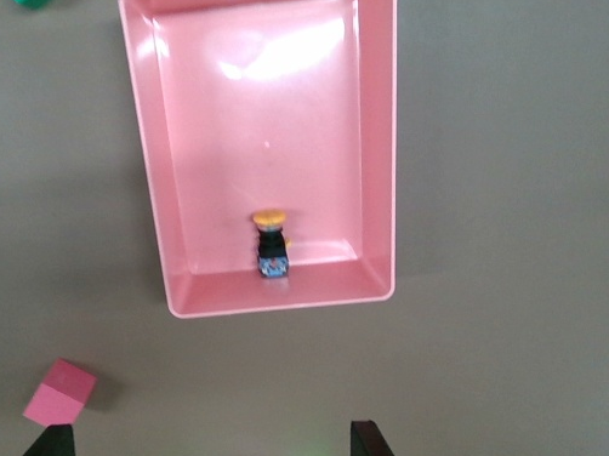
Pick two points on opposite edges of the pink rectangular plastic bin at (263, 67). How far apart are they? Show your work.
Actual size ≈ 24.5 cm
Edges: (145, 150), (395, 127)
Size in pixels = √((395 − 145)² + (150 − 127)²) = 251 px
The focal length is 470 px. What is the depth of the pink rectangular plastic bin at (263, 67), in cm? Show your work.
Distance = focal length × actual size ÷ size in pixels = 470 × 24.5 ÷ 251 = 45.9 cm
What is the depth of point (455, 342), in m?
0.625
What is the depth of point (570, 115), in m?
0.525
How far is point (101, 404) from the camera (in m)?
0.664
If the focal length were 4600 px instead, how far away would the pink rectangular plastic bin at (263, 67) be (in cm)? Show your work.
Distance = focal length × actual size ÷ size in pixels = 4600 × 24.5 ÷ 251 = 449.0 cm
